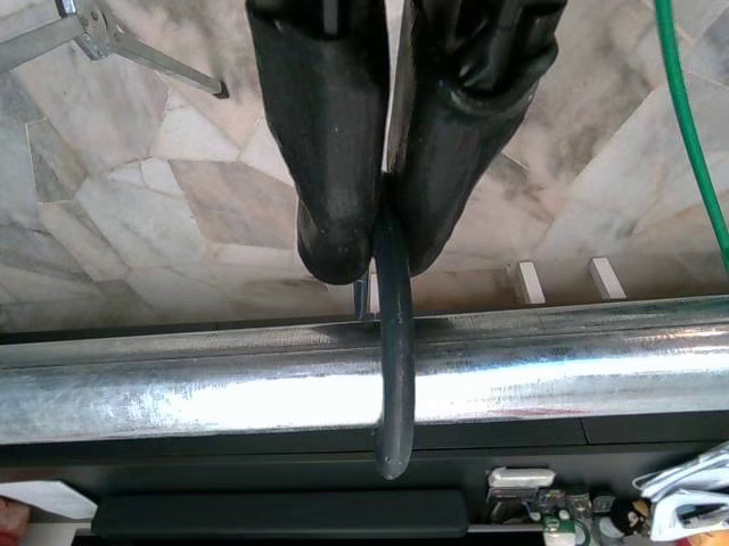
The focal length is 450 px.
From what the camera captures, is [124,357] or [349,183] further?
[124,357]

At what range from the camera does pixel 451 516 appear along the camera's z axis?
32.55 inches

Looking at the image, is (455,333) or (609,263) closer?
(455,333)

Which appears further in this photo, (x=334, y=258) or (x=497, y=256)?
(x=497, y=256)

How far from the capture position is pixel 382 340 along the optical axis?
0.262ft

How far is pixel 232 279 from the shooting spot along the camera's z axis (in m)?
1.216

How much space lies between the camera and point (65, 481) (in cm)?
87.8

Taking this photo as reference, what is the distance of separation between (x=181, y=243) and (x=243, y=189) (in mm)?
242

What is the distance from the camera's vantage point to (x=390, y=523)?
827 mm

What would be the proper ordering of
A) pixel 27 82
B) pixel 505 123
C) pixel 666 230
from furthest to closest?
pixel 666 230 → pixel 27 82 → pixel 505 123

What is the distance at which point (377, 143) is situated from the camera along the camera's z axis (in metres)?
0.062

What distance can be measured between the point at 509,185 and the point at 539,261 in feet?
0.865

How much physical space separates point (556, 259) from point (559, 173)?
0.267 meters

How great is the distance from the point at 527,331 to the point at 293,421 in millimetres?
56

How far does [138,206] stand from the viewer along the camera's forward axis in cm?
103.4

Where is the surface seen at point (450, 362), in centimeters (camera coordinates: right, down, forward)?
(1.6, 1.5, 8.3)

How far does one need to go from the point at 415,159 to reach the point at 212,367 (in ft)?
0.217

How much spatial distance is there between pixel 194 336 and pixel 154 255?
1148 mm

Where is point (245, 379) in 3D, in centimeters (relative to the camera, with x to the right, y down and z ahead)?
(-2.6, 2.2, 10.0)

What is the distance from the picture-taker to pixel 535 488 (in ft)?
2.710

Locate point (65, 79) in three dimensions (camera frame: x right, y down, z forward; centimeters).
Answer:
(-54.9, -36.9, 83.5)

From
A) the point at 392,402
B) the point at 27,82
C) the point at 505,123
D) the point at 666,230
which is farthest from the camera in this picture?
the point at 666,230

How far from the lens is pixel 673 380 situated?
9.5 cm
